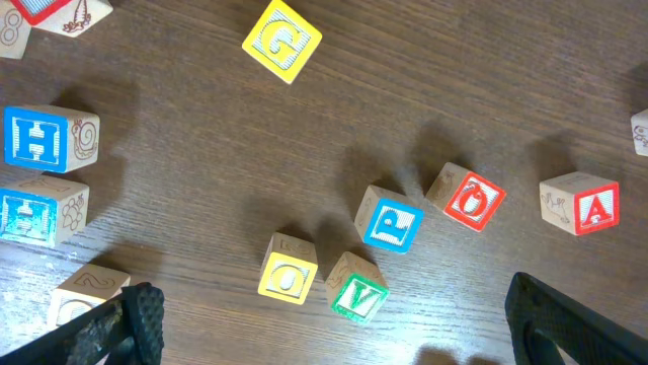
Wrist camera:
Prompt: how far ahead of the gripper tips is the cube at (281, 41) along its axis
[cm]
Response: about 11.2 centimetres

Prompt: How far should you strafe to line up with the cube at (281, 41) in cm?
Response: 2.1 centimetres left

Prompt: Does the hand have to go higher or lower in its camera image to point at the cube at (281, 41)?
Response: up

